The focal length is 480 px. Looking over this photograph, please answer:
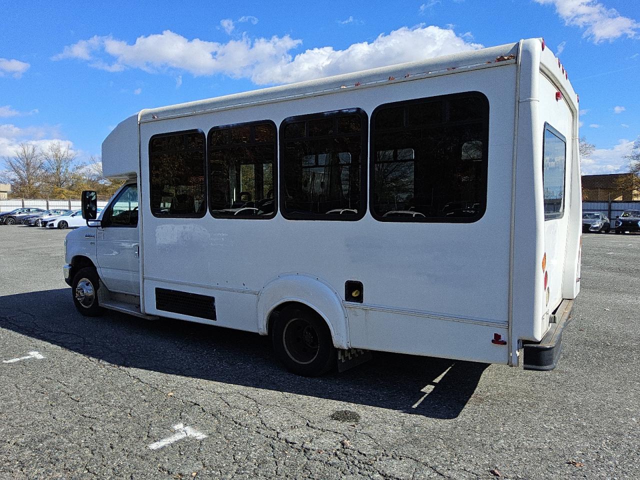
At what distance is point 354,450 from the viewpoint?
3.38 m

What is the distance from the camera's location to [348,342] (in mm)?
4418

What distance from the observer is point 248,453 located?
3.35 metres

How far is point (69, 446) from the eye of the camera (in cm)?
345

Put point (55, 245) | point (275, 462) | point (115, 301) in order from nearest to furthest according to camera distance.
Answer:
1. point (275, 462)
2. point (115, 301)
3. point (55, 245)

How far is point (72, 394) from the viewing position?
4.36 meters

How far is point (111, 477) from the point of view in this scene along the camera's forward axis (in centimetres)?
307

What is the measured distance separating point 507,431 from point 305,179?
2761 mm

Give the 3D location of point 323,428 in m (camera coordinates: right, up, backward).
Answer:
(0.03, -1.46, -3.72)

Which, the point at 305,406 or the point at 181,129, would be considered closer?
the point at 305,406

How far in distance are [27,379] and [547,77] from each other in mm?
5514

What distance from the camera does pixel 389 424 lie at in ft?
12.4

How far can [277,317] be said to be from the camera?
4922mm

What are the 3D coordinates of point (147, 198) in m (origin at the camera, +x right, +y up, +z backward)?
(-2.19, 0.52, -6.10)

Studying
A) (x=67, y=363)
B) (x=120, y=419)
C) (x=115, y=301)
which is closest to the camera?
(x=120, y=419)

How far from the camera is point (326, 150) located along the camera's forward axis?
452cm

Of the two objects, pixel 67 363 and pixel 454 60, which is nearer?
pixel 454 60

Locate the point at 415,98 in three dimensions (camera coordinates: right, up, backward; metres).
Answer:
(0.79, 1.18, -3.99)

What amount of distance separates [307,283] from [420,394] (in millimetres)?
1454

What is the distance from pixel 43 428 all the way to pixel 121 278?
3.22 metres

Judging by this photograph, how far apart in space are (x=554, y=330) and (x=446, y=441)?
4.67ft

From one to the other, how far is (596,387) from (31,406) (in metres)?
5.08

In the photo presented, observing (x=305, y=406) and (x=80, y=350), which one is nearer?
(x=305, y=406)
